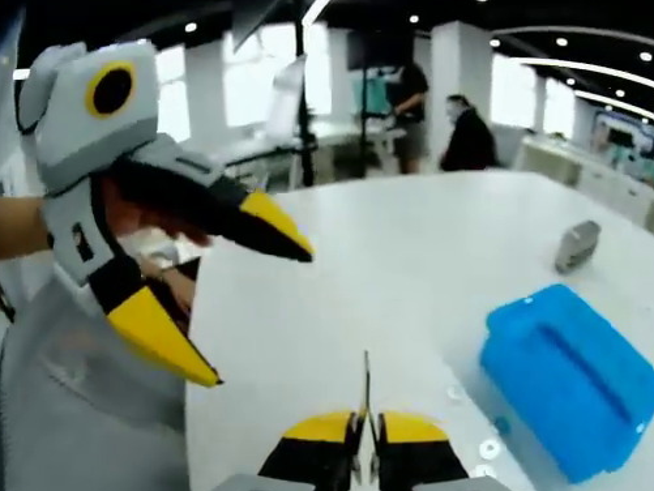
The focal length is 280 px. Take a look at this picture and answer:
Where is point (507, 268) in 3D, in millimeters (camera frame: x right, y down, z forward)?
(250, 27, 326)

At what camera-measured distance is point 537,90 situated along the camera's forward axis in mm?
3501

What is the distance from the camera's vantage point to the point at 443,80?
304.2cm

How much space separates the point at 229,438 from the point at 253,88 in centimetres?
436.8

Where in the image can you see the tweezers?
[366, 393]

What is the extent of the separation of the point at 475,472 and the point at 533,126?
5.926m

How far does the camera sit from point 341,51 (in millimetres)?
3522

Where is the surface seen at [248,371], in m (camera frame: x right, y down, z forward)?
(-0.075, 0.113, 0.229)

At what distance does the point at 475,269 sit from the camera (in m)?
0.332

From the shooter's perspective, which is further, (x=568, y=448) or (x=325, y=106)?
(x=325, y=106)

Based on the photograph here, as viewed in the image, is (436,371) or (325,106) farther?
(325,106)

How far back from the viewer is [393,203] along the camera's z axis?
564 millimetres

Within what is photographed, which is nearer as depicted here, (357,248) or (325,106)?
(357,248)

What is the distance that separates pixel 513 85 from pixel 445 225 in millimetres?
5183

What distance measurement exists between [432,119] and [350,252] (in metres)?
3.908

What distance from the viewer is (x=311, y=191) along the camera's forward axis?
67.5 cm

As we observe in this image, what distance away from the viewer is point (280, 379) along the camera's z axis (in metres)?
0.220

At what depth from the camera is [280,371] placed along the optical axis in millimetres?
227
